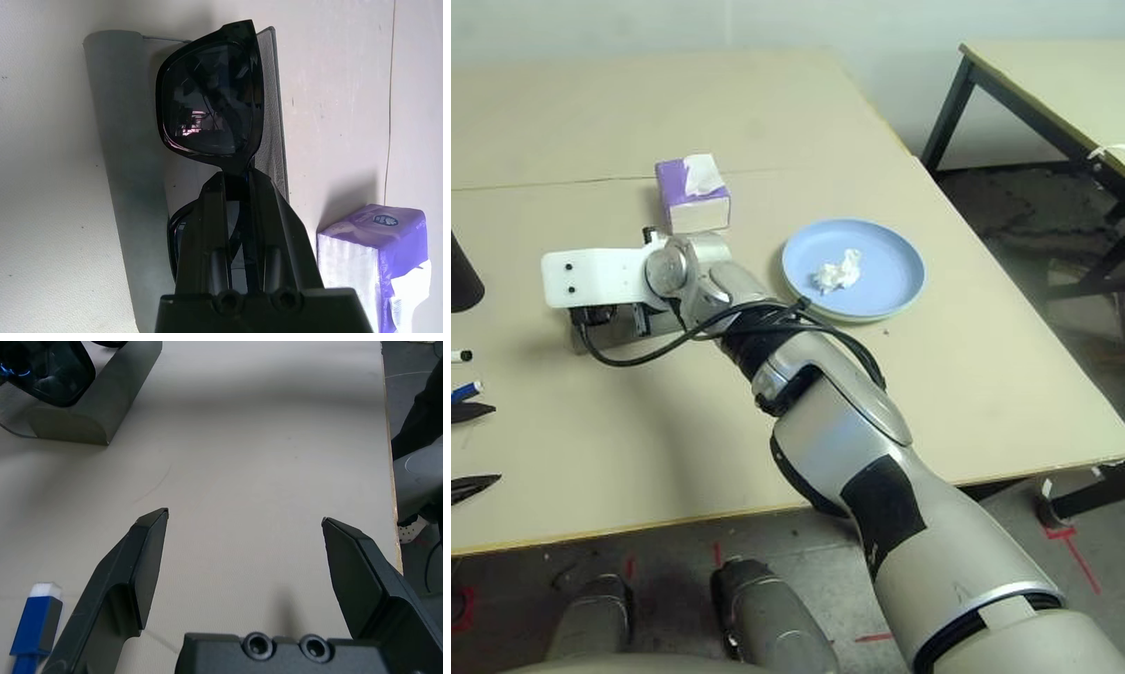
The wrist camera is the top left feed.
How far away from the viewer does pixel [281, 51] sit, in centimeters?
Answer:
20.9 cm from the camera.
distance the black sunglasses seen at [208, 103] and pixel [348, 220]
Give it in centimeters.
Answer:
About 22.2 cm.
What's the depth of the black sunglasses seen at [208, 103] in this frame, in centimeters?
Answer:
12.0 cm or so.
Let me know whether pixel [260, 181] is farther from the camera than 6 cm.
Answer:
Yep
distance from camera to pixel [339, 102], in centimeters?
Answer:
Estimated at 26.7 cm.
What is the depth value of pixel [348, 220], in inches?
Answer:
10.8 in or so.
